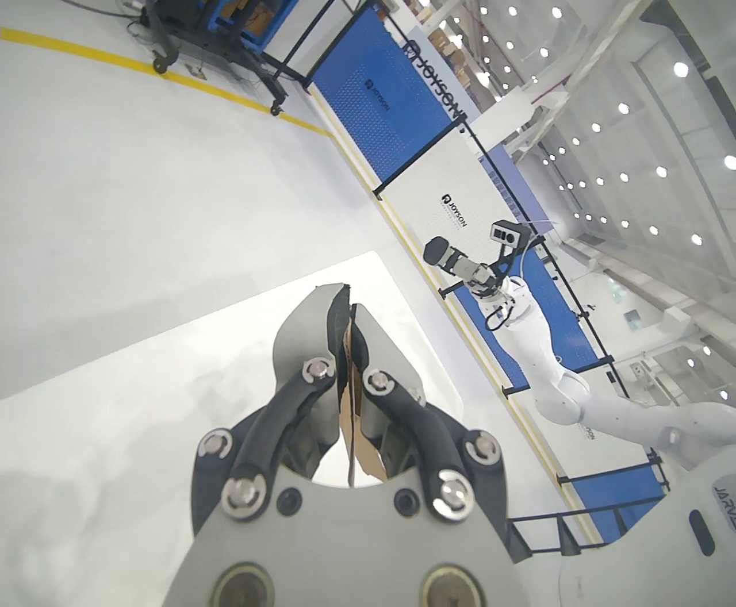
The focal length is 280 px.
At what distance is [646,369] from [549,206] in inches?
145.64

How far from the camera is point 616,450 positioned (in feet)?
9.145

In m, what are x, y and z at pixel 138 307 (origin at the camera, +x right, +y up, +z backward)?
(-0.693, 0.004, -0.866)

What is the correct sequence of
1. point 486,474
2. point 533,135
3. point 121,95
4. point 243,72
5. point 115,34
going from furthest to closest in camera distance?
1. point 533,135
2. point 243,72
3. point 115,34
4. point 121,95
5. point 486,474

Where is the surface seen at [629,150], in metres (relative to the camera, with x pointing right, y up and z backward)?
(4.577, 2.602, -4.132)

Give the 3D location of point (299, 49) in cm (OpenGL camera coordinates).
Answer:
(-55.2, 272.2, -273.8)

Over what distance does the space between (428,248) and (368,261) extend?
0.259 meters

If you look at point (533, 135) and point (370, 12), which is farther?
point (533, 135)

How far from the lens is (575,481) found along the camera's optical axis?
9.618 feet

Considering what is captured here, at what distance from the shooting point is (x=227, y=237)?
50.61 inches

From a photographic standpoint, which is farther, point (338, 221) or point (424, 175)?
point (424, 175)

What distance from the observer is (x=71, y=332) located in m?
0.704

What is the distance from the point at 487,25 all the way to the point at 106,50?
5917 millimetres

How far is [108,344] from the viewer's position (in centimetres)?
76.0

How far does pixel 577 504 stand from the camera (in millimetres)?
2920

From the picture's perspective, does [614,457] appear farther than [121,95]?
Yes

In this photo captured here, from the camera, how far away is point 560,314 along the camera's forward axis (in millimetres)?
2784

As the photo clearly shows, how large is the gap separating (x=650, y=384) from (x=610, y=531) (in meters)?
2.686

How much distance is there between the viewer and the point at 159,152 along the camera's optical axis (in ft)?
3.934

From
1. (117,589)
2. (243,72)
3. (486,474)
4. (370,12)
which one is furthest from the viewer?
(370,12)

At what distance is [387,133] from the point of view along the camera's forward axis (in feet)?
9.868

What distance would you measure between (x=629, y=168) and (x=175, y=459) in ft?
22.511

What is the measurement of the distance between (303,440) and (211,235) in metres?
1.336
